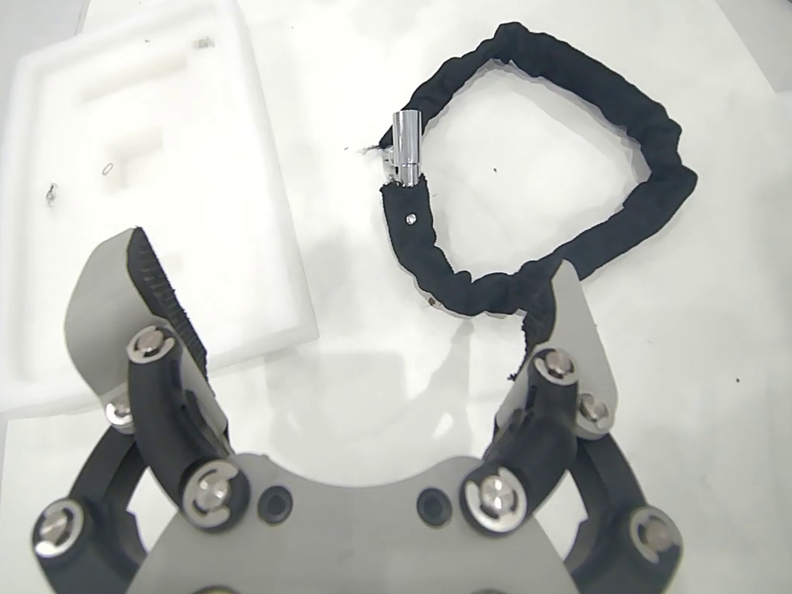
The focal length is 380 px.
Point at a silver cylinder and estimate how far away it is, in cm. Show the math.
Location: (405, 158)
Opposite edges: (406, 110), (406, 185)
Span in pixels = 185 − 110 = 75 px
Real span ≈ 4.9 cm
Depth = focal length × real span / span in pixels = 380 × 4.9 / 75 = 24.8 cm
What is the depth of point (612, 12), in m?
0.305
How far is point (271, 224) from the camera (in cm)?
23.3
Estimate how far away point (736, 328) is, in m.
0.211
